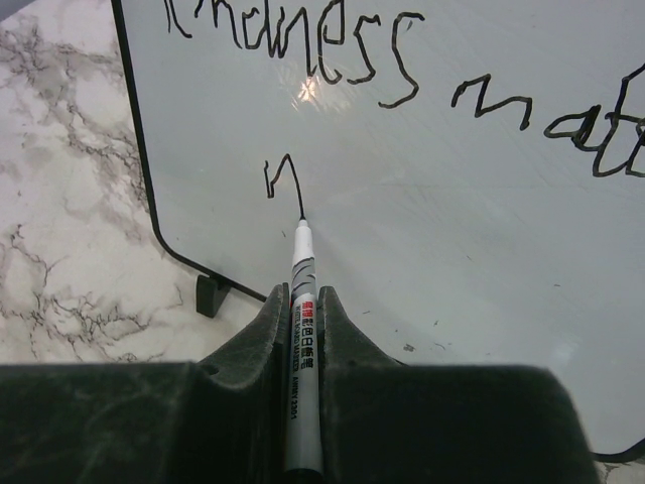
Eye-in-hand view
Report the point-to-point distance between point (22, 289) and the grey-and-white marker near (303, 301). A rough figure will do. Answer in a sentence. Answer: A straight line from point (22, 289) to the grey-and-white marker near (303, 301) would be 26 centimetres long.
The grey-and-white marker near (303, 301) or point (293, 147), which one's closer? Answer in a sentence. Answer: Comparing how far point (293, 147) and the grey-and-white marker near (303, 301) are from the camera, the nearer is the grey-and-white marker near (303, 301).
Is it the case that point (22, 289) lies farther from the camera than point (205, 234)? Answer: yes
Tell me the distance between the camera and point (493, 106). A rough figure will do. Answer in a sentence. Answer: From the viewpoint of this photo, point (493, 106) is 13 centimetres away.
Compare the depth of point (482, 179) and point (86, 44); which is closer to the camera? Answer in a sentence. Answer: Measured from the camera, the closer of point (482, 179) and point (86, 44) is point (482, 179).
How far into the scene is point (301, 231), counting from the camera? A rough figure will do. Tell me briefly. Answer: The camera's distance to point (301, 231) comes out to 18 centimetres.
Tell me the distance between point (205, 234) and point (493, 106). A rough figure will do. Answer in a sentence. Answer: Taking depth into account, point (205, 234) and point (493, 106) are 18 centimetres apart.
